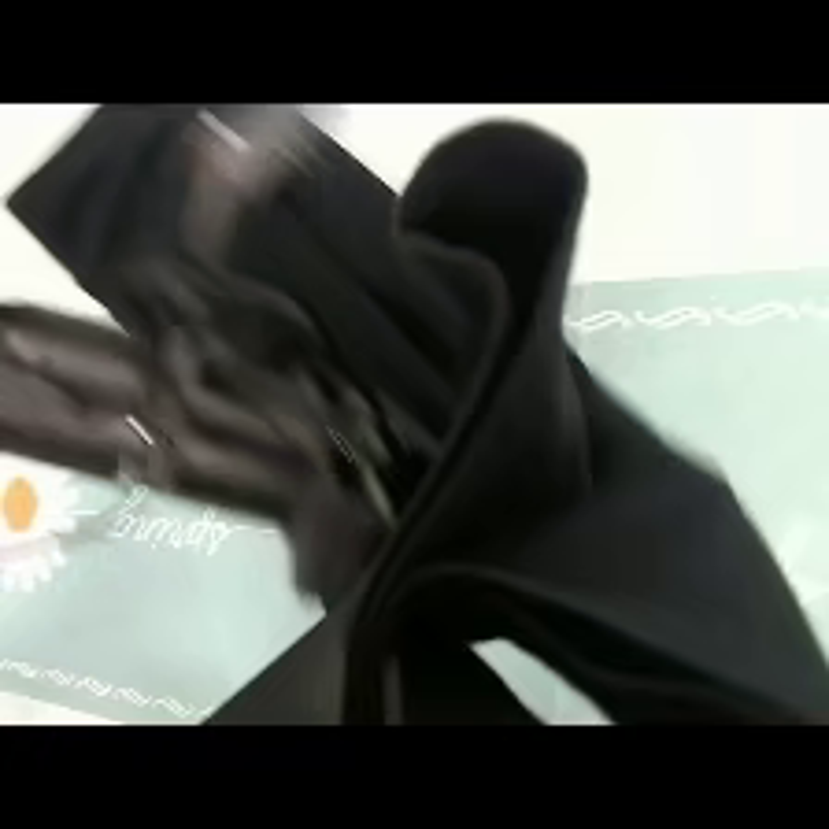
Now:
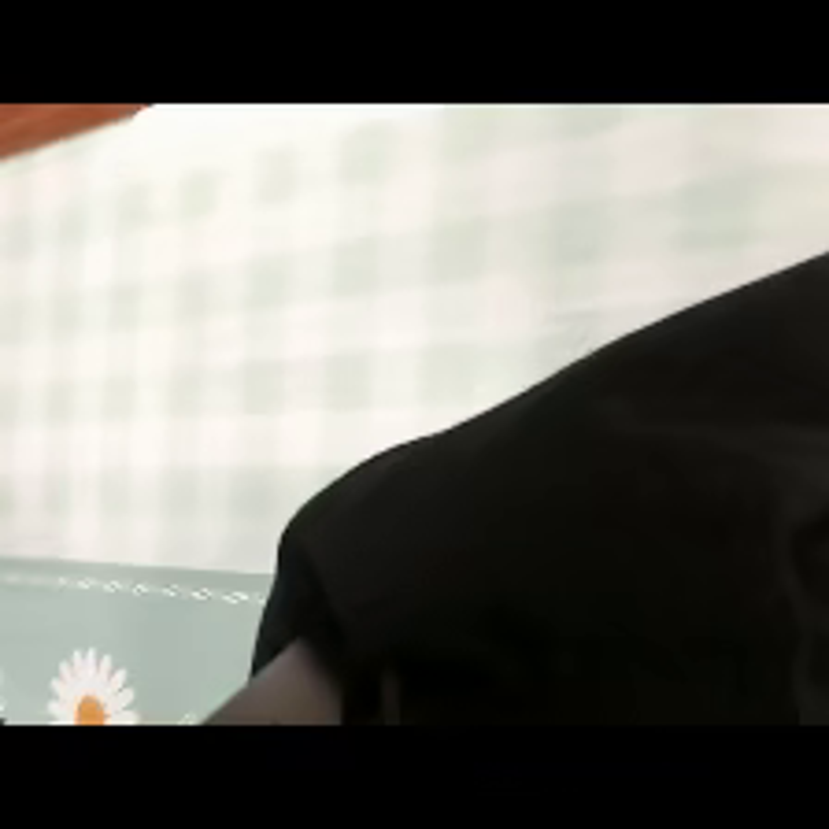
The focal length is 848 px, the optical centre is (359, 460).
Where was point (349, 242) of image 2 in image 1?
out of view
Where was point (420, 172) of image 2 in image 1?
out of view
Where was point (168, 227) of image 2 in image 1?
out of view
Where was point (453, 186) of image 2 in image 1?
out of view
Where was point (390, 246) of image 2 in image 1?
out of view
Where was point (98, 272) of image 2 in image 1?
out of view
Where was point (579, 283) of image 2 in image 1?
out of view
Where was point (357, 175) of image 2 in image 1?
out of view
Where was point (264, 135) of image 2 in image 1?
out of view
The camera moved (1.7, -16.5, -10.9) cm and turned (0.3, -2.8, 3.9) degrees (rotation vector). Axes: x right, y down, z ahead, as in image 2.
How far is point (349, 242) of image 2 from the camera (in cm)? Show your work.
Same point in image 1: out of view, so can't triangulate
Estimated depth ~ 59.3 cm
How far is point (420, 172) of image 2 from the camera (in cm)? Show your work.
Same point in image 1: out of view, so can't triangulate
Estimated depth ~ 56.2 cm
